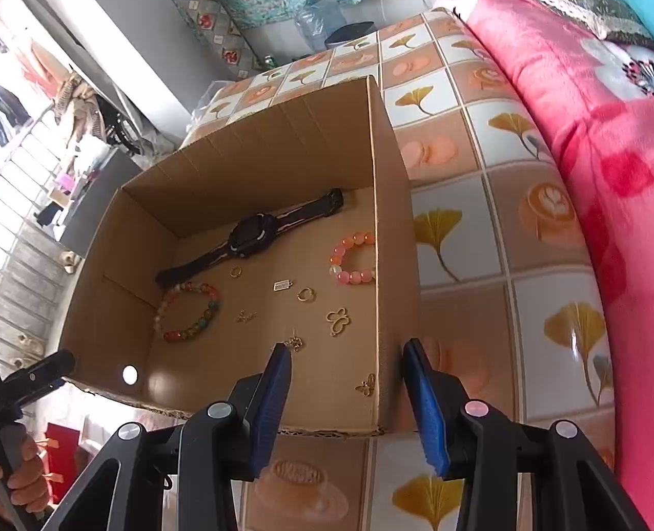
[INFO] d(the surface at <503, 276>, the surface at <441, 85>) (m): 0.262
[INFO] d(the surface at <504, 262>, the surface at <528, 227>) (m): 0.035
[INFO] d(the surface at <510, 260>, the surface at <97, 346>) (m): 0.376
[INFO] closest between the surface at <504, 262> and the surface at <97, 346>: surface at <504, 262>
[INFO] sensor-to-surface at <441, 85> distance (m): 0.319
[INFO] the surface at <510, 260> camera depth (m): 0.193
